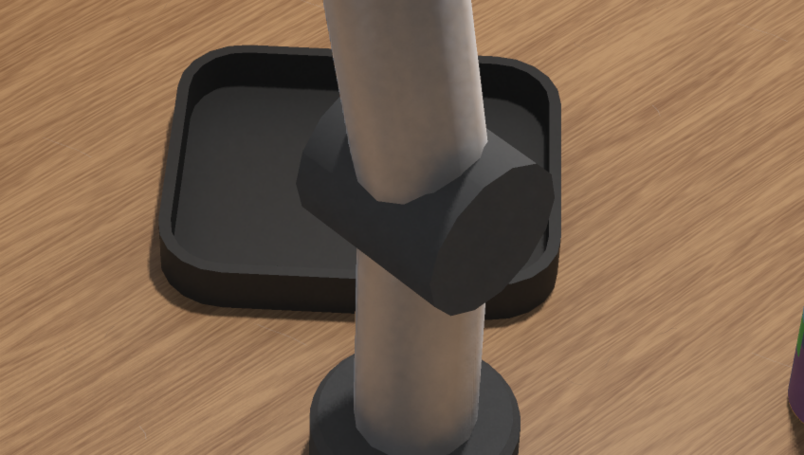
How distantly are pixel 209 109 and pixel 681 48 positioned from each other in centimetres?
27.4

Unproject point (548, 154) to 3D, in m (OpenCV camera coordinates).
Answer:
(0.079, -0.039, 1.492)

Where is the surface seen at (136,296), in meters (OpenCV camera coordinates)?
(-0.138, 0.036, 1.437)

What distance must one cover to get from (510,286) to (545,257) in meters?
0.03

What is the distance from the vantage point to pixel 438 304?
1.21m

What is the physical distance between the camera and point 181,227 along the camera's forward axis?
146.8 centimetres

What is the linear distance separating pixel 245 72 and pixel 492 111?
14.0 centimetres

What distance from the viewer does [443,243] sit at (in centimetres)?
117.9

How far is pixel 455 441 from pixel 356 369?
60mm

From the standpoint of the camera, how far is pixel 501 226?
120.9cm

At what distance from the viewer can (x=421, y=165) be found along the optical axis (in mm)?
1170

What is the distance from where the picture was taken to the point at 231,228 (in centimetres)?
146.9

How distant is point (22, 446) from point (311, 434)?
14.7 centimetres

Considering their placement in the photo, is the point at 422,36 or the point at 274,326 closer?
the point at 422,36

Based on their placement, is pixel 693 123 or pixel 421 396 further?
pixel 693 123

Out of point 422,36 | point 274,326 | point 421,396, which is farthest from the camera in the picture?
point 274,326

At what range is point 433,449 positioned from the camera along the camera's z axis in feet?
4.32

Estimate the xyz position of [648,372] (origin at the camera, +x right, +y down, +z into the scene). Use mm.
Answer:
(126, 74, 1409)

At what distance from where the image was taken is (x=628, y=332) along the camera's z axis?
142.8 cm

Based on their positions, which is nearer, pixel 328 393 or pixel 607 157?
pixel 328 393

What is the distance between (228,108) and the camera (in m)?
1.53

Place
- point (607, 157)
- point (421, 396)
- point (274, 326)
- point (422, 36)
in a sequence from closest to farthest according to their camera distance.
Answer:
point (422, 36) < point (421, 396) < point (274, 326) < point (607, 157)

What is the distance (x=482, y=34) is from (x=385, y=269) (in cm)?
39.4
